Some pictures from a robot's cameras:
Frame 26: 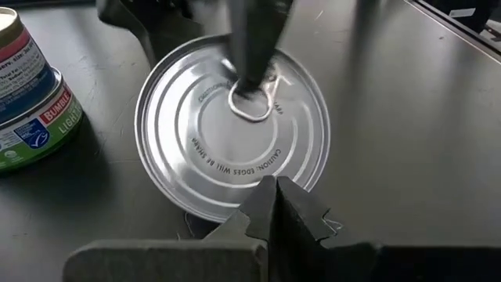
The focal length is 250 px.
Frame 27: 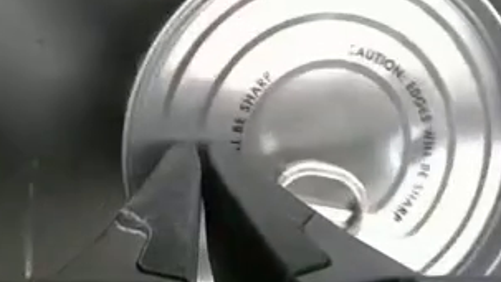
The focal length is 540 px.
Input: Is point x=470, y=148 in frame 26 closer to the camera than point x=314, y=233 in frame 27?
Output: no
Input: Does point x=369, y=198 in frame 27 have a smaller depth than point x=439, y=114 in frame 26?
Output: yes
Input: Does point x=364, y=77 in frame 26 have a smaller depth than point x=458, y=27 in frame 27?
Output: no
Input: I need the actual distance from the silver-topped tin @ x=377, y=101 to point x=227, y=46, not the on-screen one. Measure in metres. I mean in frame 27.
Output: 0.039
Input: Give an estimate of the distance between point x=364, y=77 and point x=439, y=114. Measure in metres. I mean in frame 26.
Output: 0.063
